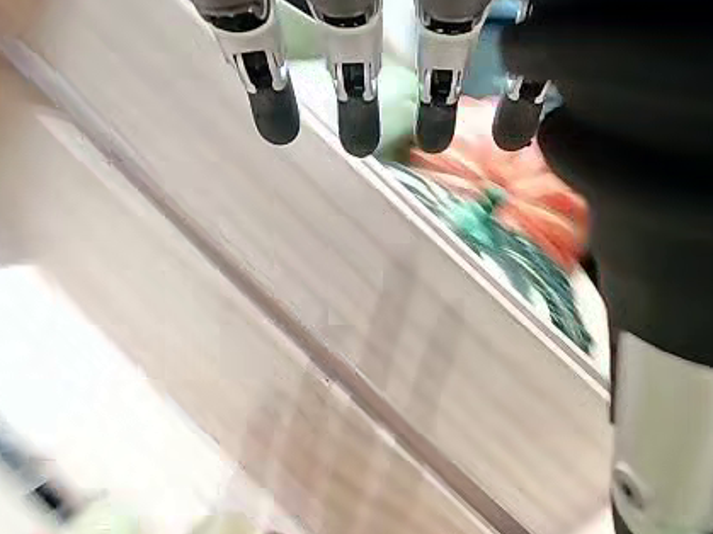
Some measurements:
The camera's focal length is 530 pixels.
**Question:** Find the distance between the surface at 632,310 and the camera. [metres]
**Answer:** 0.060

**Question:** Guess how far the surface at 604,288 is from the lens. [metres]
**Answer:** 0.065

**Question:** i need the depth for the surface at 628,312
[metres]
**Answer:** 0.061

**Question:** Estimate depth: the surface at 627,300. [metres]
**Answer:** 0.060

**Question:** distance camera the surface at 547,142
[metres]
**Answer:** 0.063

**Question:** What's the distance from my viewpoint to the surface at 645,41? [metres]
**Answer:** 0.044

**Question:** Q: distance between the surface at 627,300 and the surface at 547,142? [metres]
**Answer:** 0.021

